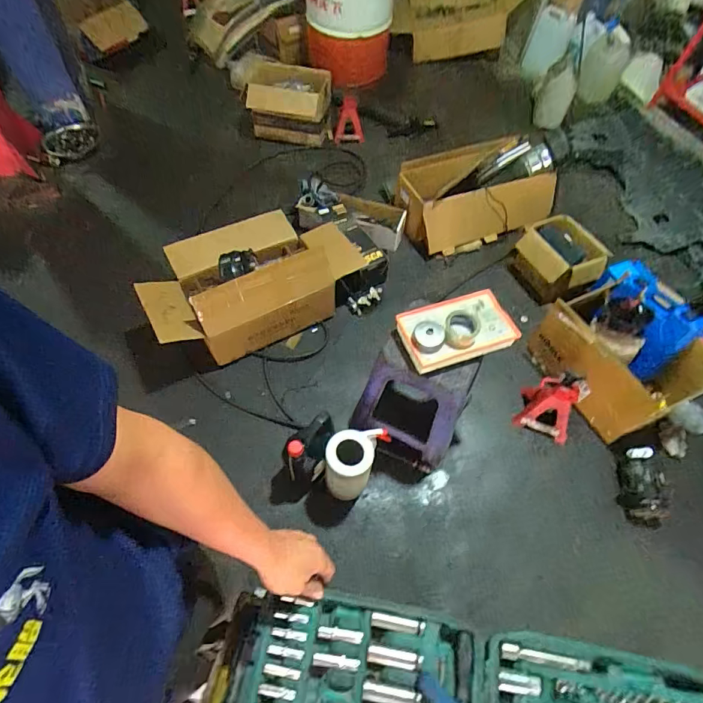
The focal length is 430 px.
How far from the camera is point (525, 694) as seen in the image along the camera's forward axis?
584 mm

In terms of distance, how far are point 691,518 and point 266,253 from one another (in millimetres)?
1982

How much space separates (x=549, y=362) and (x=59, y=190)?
262.9cm

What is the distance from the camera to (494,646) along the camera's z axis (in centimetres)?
60.7

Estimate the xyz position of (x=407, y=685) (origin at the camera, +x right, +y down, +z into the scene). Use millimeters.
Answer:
(77, 464, 579)

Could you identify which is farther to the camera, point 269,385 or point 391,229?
point 391,229

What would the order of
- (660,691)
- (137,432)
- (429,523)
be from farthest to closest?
1. (429,523)
2. (660,691)
3. (137,432)

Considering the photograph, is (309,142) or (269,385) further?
(309,142)

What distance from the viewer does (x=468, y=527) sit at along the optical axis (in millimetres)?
1492

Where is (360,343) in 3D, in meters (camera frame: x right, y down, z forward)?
(0.035, -0.035, 1.866)

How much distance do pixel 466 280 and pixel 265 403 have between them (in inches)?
44.12

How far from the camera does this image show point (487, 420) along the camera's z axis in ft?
5.650

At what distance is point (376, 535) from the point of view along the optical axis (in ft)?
4.722

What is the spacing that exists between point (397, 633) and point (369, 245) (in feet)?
5.573

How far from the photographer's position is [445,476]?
1.564 meters

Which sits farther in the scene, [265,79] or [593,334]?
[265,79]

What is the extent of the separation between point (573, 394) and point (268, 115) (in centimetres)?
221.9

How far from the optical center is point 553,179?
84.73 inches

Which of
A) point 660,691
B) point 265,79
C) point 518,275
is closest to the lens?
point 660,691

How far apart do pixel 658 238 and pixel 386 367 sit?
75.05 inches

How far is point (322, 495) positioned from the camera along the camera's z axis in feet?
4.899

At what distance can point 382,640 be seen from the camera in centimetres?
60.8

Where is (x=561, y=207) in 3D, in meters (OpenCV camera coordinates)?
(1.104, -0.756, 2.326)
